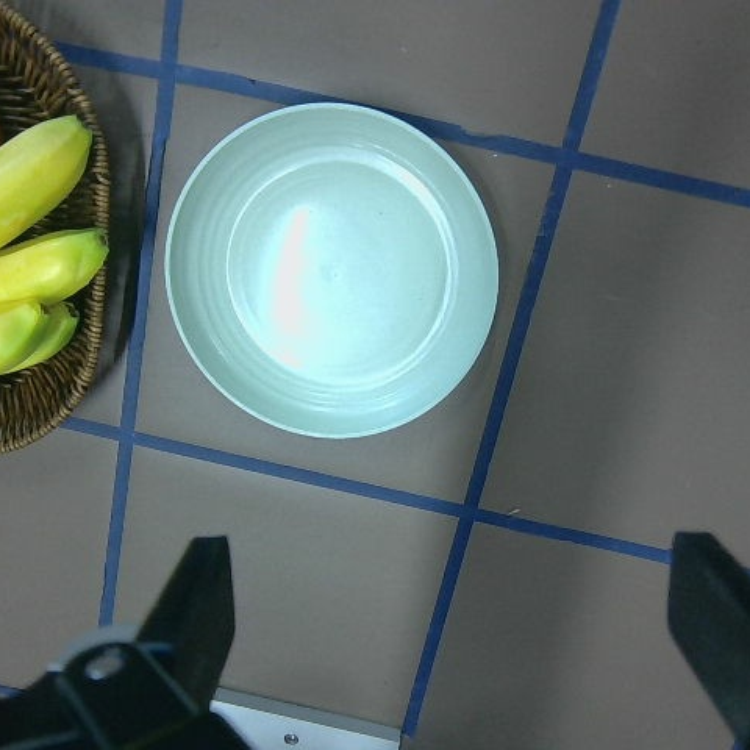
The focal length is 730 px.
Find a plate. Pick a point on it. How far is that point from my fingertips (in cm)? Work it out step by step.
Where the fingertips would meet: at (449, 550), depth: about 15.9 cm
Plate: at (333, 264), depth: about 44.4 cm
Forward = object depth - fingertip depth = 44.4 - 15.9 = 28.5 cm
Right of the fingertips: about -5.0 cm
Down from the fingertips: about -10.4 cm
Distance = sqrt(forward^2 + right^2 + down^2) = sqrt(28.5^2 + (-5.0)^2 + (-10.4)^2) = 30.7 cm
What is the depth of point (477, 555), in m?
0.502
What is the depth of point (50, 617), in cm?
54.4
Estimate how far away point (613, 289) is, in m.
0.443
